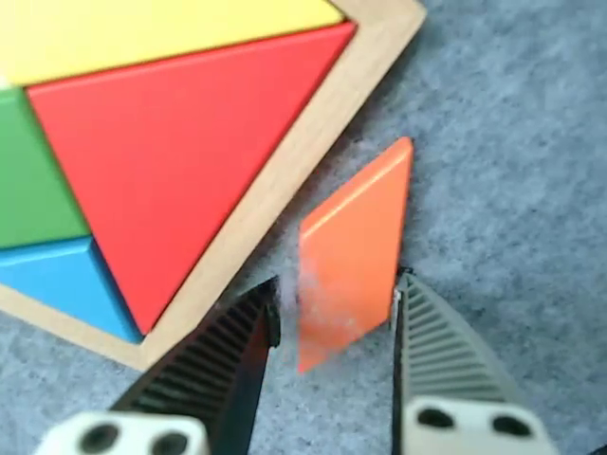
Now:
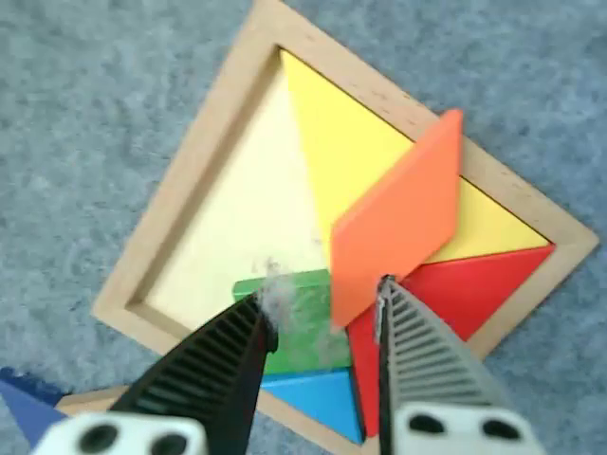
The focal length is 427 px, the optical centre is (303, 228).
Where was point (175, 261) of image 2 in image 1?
out of view
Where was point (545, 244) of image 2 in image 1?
[337, 19]
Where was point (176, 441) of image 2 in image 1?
on the gripper
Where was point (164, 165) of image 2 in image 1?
out of view
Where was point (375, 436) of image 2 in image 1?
[153, 333]
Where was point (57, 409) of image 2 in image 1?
out of view
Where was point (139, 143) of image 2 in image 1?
out of view
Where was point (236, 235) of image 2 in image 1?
out of view
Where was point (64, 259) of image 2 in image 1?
out of view
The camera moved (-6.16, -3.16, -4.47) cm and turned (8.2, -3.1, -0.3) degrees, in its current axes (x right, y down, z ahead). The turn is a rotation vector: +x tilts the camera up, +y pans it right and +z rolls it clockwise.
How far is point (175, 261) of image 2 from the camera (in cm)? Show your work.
In image 1: out of view, so can't triangulate
Depth ≈ 14.6 cm
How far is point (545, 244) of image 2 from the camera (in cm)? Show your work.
In image 1: (337, 19)
Lens distortion: small
With the camera's turn undone = (337, 19) rotated by (-8.2, 3.1, 0.3) degrees = (359, 90)
Parallax in x = 359 − 545 = -186 px
Pixels from centre = 359 − 303 = 56 px
Depth = (focal length × move right − pixels from centre × move ahead) / parallax = (427 × (-6.16) − 56 × (-4.47)) / (-186) = (-2630.32 − (-250.32)) / (-186) = -2380 / (-186) = 12.8 cm
